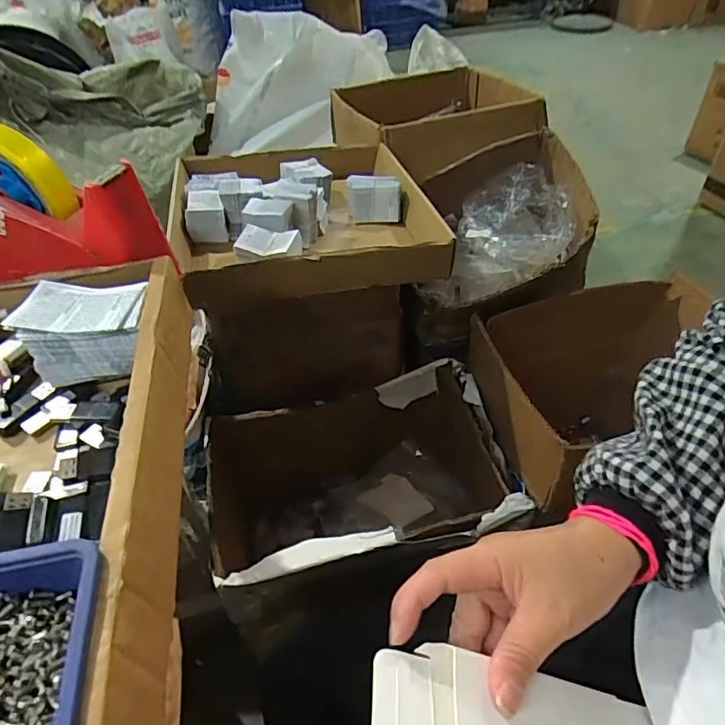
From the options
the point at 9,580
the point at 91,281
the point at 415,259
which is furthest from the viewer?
the point at 415,259

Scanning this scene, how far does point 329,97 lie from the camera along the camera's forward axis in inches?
47.36

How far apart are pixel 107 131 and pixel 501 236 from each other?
37.80 inches

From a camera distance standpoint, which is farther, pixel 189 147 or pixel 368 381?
pixel 189 147

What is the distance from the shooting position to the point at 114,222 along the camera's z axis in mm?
377

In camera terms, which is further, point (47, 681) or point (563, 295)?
point (563, 295)

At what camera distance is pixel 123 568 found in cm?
21.5

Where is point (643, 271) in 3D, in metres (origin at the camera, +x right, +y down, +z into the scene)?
(0.927, -0.299, 1.718)

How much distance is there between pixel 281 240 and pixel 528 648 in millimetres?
553

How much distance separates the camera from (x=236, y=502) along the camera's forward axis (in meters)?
0.972

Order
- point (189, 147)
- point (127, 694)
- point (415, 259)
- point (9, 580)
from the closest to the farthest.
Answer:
point (127, 694)
point (9, 580)
point (415, 259)
point (189, 147)

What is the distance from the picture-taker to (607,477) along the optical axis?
309 millimetres

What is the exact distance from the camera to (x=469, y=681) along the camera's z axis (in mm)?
250

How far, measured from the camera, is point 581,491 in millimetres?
340

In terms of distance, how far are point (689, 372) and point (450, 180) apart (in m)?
0.676

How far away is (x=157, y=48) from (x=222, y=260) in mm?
1762

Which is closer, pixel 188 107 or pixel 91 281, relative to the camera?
pixel 91 281

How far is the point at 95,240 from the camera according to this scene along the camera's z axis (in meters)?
0.382

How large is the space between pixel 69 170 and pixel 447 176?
859 mm

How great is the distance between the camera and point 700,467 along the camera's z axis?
0.972ft

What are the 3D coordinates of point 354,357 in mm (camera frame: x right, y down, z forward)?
(-14, -8, 868)

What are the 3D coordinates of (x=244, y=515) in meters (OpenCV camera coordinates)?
(-0.224, 0.292, 0.992)

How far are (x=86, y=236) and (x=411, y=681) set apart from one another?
357mm
